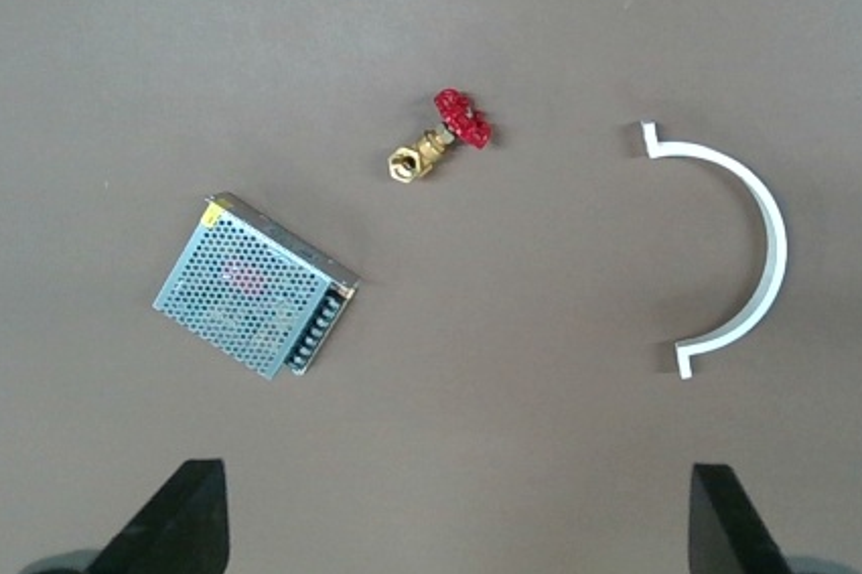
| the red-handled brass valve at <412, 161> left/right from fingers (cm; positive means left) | +6.2 |
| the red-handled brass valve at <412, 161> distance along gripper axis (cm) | 43.9 |
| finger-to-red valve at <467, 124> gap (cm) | 42.2 |
